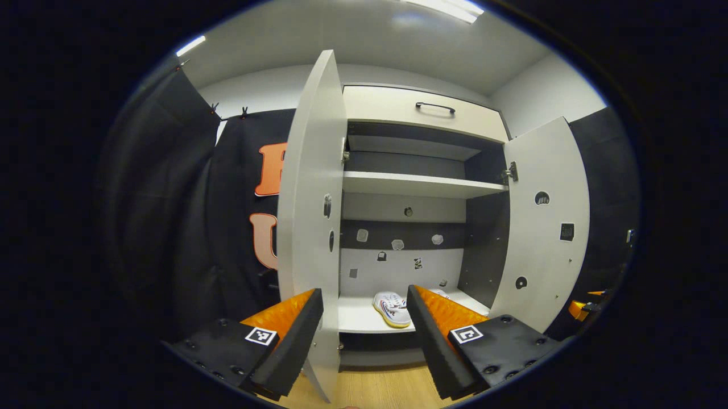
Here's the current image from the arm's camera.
From the camera's point of view, which is nearer: the bottom shelf at (358,318) or the spot at pixel (371,330)? Format: JSON

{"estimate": "spot at pixel (371,330)"}

From the camera's point of view, which is nearer: the spot at pixel (419,327) or the spot at pixel (360,213)? Format: JSON

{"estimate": "spot at pixel (419,327)"}

From the camera's point of view, which is nearer: the spot at pixel (372,94) or the spot at pixel (417,140)? Format: JSON

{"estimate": "spot at pixel (372,94)"}

From the camera's point of view, which is nearer: the spot at pixel (298,88) or the shoe at (392,308)? Format: JSON

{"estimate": "shoe at (392,308)"}

